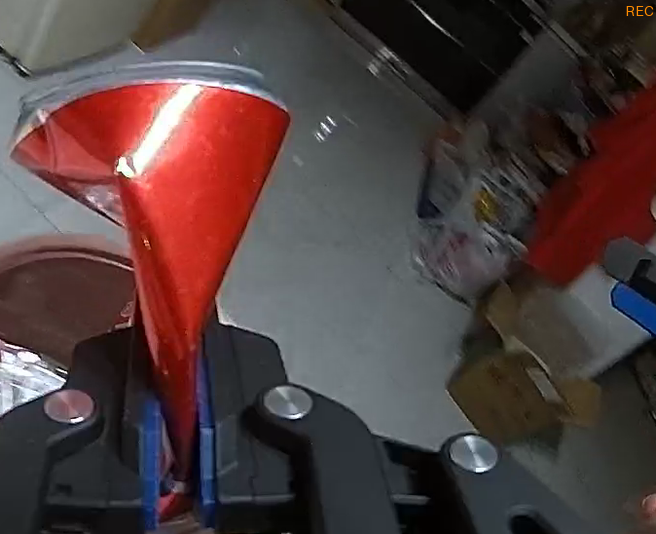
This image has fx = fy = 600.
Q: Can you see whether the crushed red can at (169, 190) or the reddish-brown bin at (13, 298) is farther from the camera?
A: The reddish-brown bin.
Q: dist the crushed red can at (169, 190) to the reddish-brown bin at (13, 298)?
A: Best guess: 0.38 meters.
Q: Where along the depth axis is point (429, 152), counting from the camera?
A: 2.47 meters, roughly.
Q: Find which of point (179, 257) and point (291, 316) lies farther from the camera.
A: Probably point (291, 316).
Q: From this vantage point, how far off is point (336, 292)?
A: Estimated at 1.74 meters.
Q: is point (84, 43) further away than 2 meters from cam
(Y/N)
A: N
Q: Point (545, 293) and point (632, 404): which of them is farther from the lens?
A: I'd go with point (632, 404).
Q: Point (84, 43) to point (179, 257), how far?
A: Somewhere around 1.70 meters.
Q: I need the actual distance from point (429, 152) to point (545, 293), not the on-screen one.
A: That's roughly 0.91 meters.
